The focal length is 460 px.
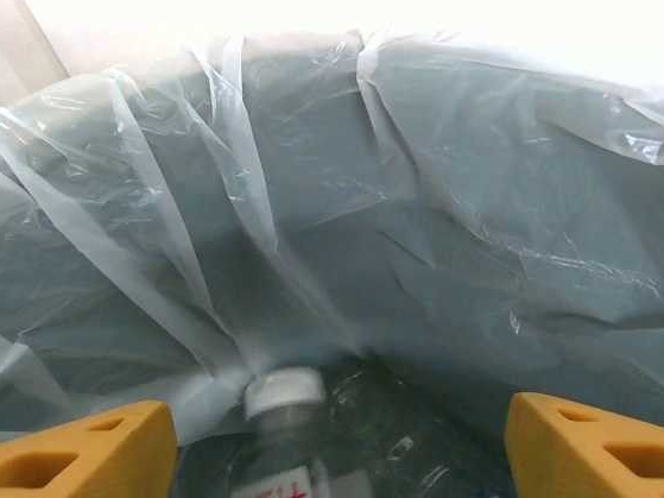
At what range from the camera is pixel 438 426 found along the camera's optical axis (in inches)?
8.68

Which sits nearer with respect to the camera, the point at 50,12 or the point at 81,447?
the point at 81,447

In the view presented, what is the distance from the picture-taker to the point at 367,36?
117 mm

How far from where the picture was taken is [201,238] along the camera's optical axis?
5.69 inches

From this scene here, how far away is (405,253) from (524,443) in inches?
3.74

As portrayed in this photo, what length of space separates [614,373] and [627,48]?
0.346 meters

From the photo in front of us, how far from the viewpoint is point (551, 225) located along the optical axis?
13.2 centimetres

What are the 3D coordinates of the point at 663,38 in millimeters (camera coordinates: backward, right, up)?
(-376, 273, 173)

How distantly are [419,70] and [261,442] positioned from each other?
18.3 cm

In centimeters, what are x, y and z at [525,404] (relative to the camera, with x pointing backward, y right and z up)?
(-8.5, 3.6, -2.9)

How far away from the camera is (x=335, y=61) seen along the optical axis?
11.9 cm

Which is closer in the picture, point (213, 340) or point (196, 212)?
point (196, 212)

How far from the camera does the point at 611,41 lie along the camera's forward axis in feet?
1.212

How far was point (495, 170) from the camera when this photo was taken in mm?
128

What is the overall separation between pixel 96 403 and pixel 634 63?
1.527ft

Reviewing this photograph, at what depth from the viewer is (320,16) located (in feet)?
1.026

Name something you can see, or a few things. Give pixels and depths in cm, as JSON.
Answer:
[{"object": "pale bag liner", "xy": [432, 203], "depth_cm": 14.7}]

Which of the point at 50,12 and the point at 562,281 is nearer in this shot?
the point at 562,281
